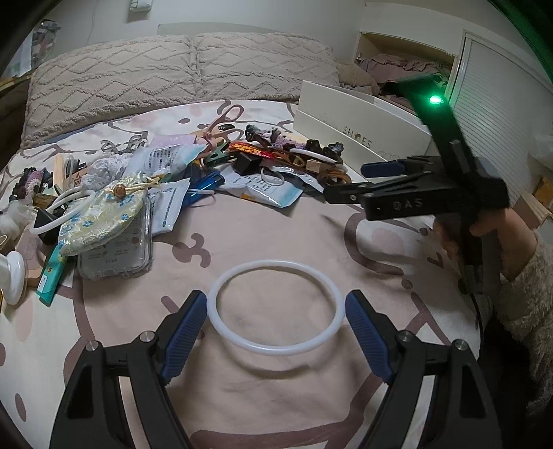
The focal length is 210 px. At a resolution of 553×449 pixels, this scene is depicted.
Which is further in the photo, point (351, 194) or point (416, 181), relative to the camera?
point (351, 194)

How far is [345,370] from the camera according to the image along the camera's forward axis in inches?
4.19

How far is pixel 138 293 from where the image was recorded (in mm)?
123

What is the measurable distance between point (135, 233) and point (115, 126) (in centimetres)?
37.4

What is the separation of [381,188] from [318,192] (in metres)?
0.106

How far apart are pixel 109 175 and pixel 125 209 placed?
0.089 meters

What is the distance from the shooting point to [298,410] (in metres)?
0.087

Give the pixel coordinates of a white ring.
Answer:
(277,308)

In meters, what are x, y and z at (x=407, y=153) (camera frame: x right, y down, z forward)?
(0.182, -0.115, 0.233)

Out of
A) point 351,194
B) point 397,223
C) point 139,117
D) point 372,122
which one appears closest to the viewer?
point 351,194

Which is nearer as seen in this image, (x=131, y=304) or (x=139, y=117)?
(x=131, y=304)

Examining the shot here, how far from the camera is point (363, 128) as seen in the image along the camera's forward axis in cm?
28.4

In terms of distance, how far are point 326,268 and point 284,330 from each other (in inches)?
2.52

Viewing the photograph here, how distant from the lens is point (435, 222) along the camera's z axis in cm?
15.4

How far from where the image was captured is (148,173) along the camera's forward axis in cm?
19.3

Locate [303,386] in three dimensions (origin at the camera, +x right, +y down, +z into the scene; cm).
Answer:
(1.6, 8.5, 9.8)

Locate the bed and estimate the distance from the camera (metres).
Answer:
(277, 228), 0.189 metres

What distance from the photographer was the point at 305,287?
14.9 cm

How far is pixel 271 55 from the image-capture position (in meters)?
0.619
